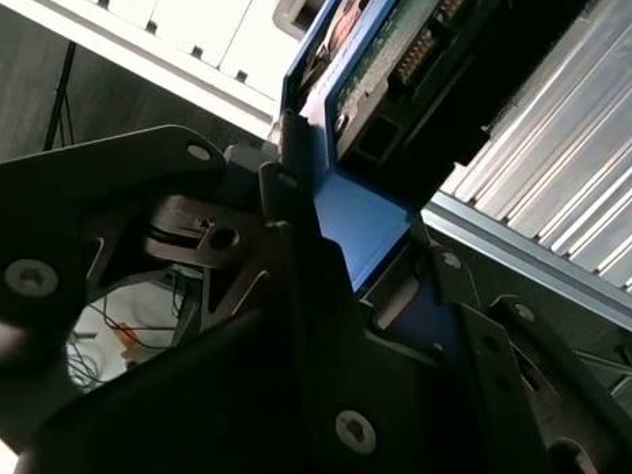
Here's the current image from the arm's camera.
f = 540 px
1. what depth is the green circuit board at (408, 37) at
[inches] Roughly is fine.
I'd estimate 5 in.
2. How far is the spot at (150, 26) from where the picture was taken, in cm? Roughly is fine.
About 41 cm from the camera.
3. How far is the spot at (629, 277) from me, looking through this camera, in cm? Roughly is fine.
Roughly 55 cm from the viewpoint.
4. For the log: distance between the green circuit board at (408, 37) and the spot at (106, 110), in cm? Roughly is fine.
Approximately 128 cm.
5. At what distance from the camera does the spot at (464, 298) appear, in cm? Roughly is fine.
That's 11 cm.
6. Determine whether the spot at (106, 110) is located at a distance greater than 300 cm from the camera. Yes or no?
No.
